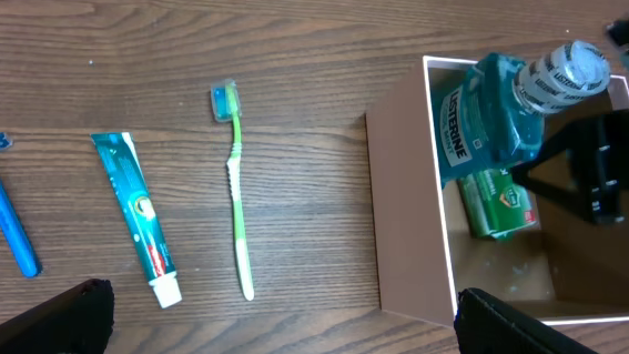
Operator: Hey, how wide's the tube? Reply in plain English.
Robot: Somewhere near 2.1 cm.
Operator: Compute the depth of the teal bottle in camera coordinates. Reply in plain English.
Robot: About 22.8 cm.
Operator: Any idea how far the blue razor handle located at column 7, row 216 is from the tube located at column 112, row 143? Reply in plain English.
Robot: 8.8 cm
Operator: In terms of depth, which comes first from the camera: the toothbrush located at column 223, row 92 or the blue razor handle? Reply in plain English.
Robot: The blue razor handle.
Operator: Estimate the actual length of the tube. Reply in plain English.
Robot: About 14.2 cm.
